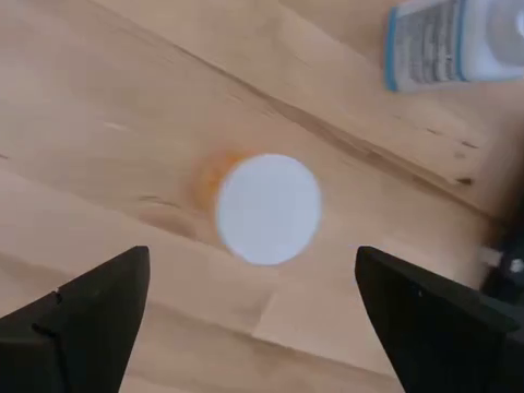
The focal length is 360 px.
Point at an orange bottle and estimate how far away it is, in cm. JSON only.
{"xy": [266, 207], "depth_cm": 13.8}
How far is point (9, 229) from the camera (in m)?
0.180
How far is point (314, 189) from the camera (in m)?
0.141
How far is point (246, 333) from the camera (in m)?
0.225
